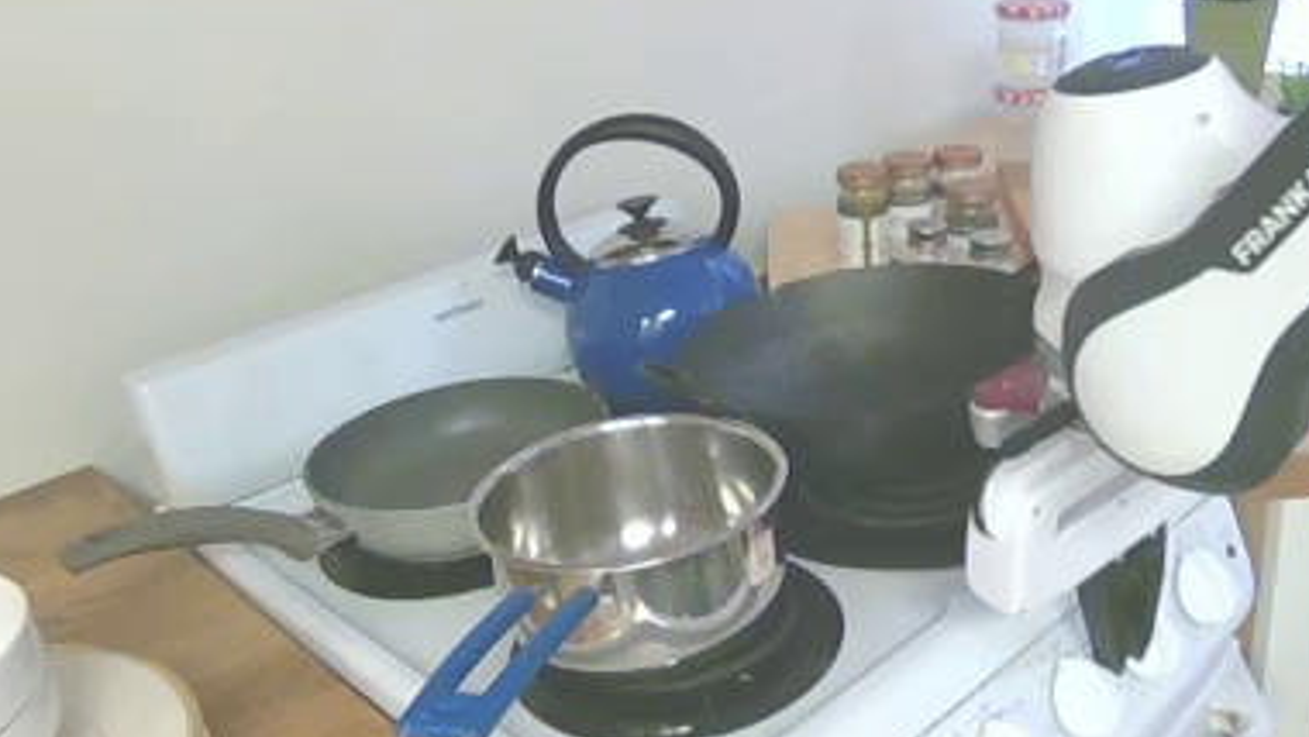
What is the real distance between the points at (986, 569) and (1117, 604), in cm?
10.8
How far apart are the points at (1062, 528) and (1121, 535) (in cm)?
5.1
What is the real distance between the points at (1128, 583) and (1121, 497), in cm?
7.1
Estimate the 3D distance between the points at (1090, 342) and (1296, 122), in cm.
11.4
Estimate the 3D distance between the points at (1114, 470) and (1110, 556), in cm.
5.9
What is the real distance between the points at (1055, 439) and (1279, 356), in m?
0.20
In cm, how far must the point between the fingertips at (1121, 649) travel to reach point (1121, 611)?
4.8
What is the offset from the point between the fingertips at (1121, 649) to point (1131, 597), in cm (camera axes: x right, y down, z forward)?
-0.4, -3.6, -3.4
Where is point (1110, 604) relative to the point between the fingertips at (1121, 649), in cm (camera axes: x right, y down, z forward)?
-1.6, -3.3, -3.7
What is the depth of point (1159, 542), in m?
0.72
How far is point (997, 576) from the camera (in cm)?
65.0
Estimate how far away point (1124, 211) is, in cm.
58.3
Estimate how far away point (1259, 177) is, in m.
0.45
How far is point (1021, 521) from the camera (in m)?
0.63
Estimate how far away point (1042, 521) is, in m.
0.64
